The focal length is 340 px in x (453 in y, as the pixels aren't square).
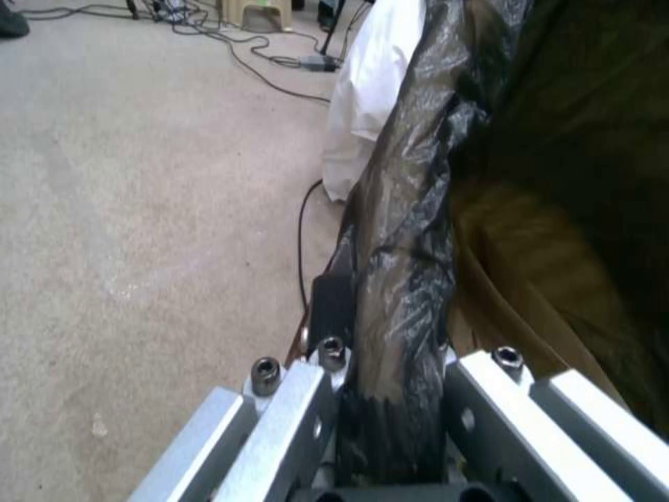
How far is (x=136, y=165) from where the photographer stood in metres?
0.767

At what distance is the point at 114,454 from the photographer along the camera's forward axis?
1.330ft

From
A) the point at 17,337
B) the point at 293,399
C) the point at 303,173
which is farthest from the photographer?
the point at 303,173

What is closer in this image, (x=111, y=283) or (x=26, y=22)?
(x=111, y=283)

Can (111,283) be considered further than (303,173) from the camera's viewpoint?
No

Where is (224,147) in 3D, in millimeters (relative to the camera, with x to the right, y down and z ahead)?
(-280, -207, 883)

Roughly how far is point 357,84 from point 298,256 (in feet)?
0.887

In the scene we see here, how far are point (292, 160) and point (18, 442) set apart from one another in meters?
0.676

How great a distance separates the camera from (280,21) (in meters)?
1.570

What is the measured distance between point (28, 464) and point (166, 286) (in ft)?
0.815

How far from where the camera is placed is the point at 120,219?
65.8 centimetres

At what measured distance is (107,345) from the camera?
494mm

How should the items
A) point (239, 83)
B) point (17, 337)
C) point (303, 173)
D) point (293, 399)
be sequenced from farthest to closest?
point (239, 83), point (303, 173), point (17, 337), point (293, 399)

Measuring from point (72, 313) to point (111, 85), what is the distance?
667 mm

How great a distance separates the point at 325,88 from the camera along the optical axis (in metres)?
1.269

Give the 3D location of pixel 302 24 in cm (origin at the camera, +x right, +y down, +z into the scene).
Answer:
(-15.1, -88.6, 173.7)

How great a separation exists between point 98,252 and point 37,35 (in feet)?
2.822

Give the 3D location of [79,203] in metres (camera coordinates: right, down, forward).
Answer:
(-0.502, -0.075, 0.667)

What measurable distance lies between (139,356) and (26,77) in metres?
0.819

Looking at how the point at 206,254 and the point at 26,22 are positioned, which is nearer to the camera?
the point at 206,254

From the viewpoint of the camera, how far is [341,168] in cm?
74.2

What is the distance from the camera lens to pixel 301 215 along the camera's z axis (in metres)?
0.773

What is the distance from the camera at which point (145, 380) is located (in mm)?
471
